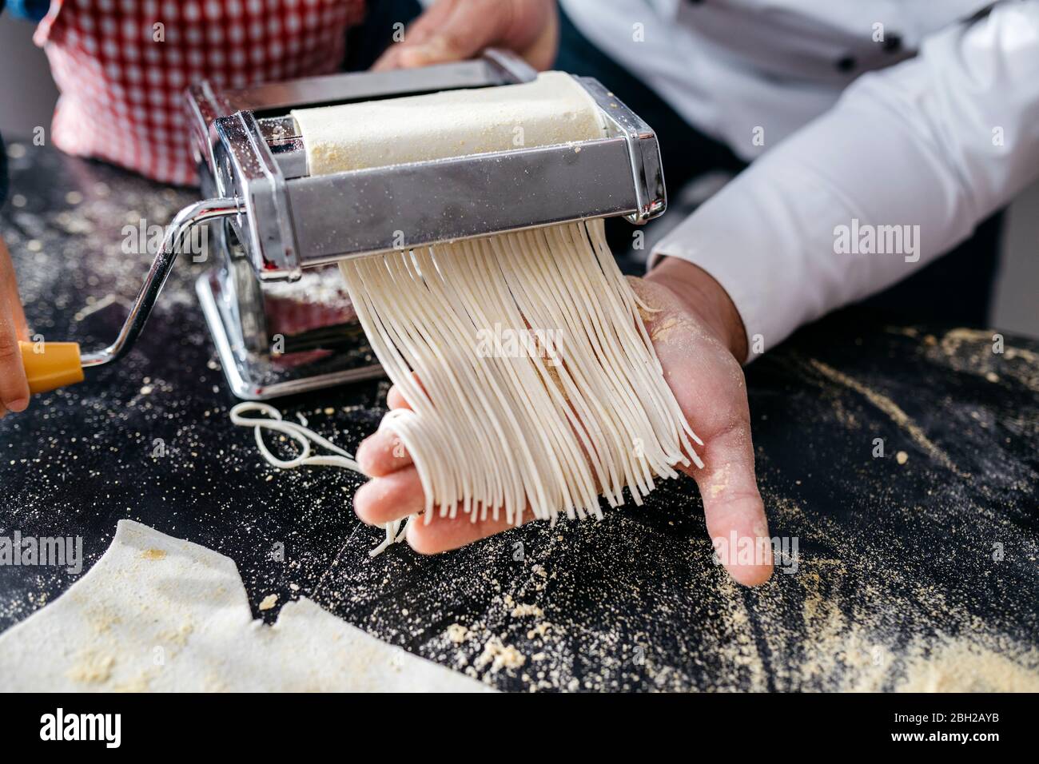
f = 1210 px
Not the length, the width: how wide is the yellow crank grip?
2.5 centimetres
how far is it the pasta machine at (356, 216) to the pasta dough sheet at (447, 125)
7.7 centimetres
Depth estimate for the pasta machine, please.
55.3 centimetres
